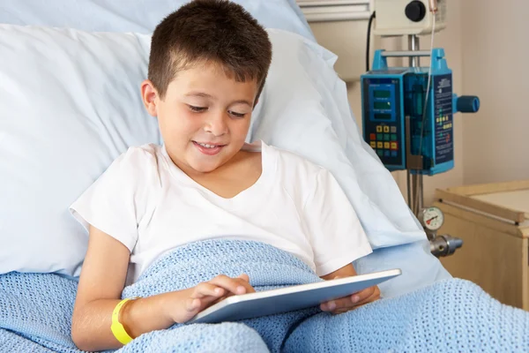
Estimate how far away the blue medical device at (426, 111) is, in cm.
172.1
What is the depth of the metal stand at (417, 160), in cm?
173.2
